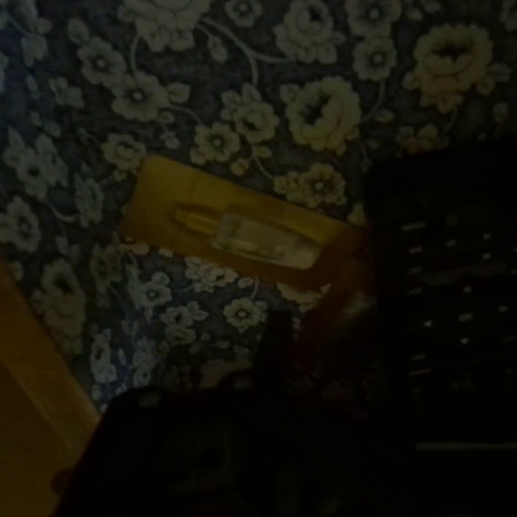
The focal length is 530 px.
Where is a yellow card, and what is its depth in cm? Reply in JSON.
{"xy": [161, 205], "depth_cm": 15.4}
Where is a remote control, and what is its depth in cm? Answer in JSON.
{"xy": [467, 276], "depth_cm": 15.9}
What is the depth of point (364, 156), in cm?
15.2
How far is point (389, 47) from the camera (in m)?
0.132
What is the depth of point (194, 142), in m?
0.144
